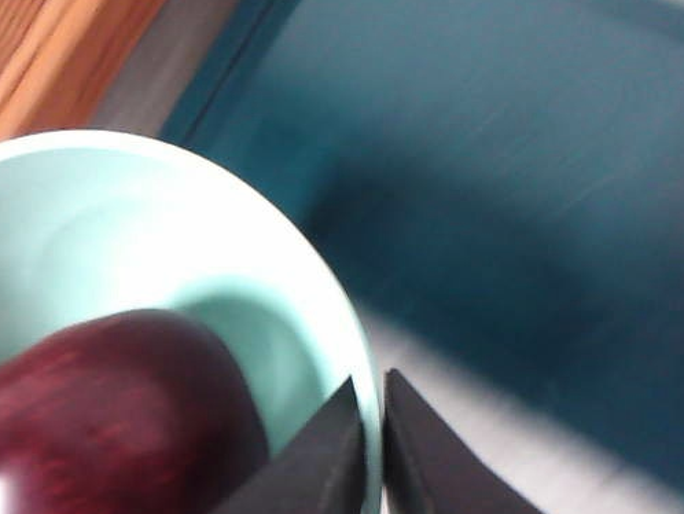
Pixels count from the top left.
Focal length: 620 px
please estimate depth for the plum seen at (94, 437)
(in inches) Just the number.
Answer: 4.1
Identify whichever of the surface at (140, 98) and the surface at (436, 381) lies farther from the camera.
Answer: surface at (140, 98)
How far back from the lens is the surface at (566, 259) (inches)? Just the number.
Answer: 8.6
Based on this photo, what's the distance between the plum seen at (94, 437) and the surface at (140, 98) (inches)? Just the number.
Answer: 8.1
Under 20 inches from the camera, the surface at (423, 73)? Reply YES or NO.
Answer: YES
